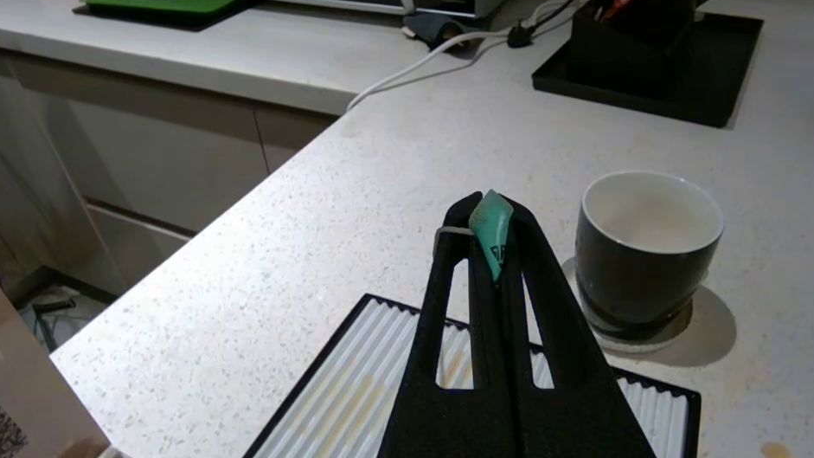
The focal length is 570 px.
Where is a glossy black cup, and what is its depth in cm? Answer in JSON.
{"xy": [652, 217], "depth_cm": 40.9}
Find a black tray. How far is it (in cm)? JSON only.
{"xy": [699, 100], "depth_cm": 68.1}
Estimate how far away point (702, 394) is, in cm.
37.6
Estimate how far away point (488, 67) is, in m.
0.79
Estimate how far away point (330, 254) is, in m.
0.49
